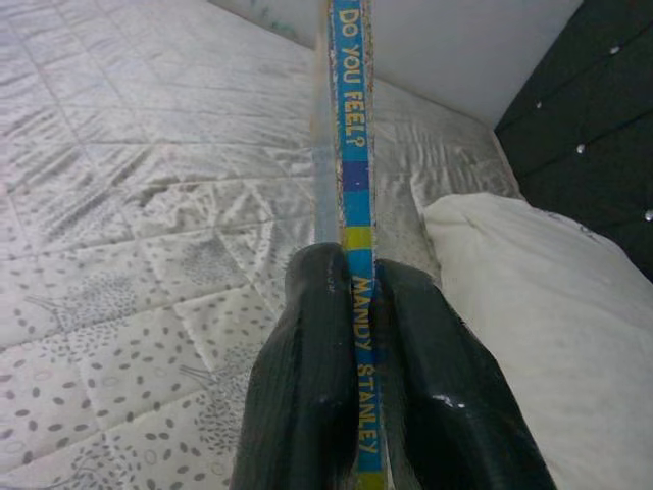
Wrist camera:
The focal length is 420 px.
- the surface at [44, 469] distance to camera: 29.8 cm
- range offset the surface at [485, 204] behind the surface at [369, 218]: 58.8 cm
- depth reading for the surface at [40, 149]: 52.1 cm
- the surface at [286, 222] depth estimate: 61.4 cm
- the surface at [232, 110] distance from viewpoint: 79.2 cm
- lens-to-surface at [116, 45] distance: 79.8 cm
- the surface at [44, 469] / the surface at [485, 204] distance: 63.8 cm
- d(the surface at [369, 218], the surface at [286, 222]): 53.0 cm
